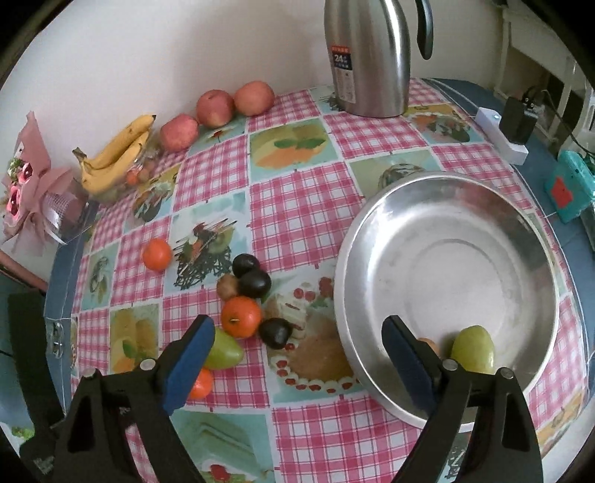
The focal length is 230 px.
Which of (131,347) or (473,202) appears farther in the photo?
(131,347)

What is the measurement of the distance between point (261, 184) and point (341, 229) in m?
0.12

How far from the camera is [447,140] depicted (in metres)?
0.24

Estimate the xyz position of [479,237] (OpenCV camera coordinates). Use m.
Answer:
(0.187, -0.019, 0.178)

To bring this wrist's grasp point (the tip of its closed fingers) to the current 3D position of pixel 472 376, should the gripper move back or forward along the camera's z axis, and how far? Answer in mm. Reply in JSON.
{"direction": "back", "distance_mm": 73}

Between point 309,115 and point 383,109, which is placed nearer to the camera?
point 383,109

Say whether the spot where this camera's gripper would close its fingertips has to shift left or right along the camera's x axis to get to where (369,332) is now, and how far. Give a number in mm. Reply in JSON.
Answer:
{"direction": "right", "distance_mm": 57}

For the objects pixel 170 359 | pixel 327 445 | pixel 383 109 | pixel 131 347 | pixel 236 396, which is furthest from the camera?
pixel 383 109

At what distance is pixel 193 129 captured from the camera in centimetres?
34.2

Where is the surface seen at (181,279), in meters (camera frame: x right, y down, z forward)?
(-0.132, 0.028, 0.237)

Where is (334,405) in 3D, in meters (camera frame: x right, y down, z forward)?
(0.030, 0.121, 0.154)

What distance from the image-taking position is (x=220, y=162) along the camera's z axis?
30.4 centimetres

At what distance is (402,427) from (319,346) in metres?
0.10

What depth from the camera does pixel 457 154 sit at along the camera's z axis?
0.741 ft

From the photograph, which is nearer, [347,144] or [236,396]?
[236,396]

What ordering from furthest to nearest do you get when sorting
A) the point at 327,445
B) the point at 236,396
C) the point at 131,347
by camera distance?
the point at 131,347 → the point at 236,396 → the point at 327,445

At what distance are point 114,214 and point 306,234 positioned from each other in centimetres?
38.8

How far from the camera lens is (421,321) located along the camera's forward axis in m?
0.17

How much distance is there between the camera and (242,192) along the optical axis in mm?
271

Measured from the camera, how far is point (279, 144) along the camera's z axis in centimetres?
29.2

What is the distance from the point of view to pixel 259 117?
346 millimetres

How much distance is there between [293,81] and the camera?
352mm

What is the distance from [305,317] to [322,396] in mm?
70

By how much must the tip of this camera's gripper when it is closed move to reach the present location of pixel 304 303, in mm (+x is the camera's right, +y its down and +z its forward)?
(6, 5, 67)

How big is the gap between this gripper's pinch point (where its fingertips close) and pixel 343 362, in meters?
0.07

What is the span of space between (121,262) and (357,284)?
1.109ft

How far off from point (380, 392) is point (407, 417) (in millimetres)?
30
